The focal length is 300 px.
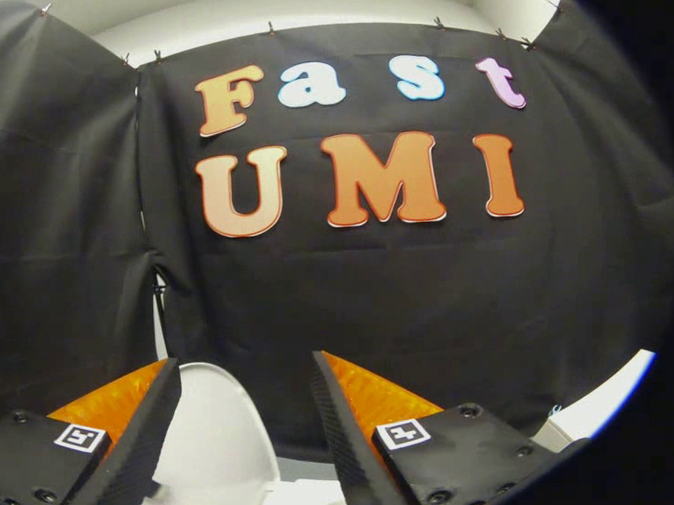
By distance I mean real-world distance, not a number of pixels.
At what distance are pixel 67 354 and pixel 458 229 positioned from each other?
1.28 metres

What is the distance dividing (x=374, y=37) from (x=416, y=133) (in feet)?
1.88

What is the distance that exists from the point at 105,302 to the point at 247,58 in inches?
49.36

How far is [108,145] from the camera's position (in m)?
0.82

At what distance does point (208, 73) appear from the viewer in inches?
39.19

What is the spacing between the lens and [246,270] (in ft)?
3.30

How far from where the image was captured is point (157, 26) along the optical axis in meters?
0.98

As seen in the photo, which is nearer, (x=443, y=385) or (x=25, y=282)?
(x=25, y=282)

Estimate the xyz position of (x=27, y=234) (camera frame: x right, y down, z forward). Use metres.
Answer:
(-0.787, -0.047, 0.471)

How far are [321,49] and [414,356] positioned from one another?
54.15 inches

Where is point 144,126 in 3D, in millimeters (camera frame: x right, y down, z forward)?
(-787, -632, 987)

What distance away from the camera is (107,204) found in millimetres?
807

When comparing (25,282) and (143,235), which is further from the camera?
(143,235)

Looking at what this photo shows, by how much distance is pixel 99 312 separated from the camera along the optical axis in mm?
713

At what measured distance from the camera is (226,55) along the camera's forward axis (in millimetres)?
994

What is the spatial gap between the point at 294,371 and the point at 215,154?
974 millimetres

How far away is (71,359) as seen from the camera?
557 millimetres

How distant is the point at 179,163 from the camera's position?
40.37 inches

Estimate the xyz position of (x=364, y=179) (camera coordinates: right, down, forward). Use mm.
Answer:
(98, -266, 948)

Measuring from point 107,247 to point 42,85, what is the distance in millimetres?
717
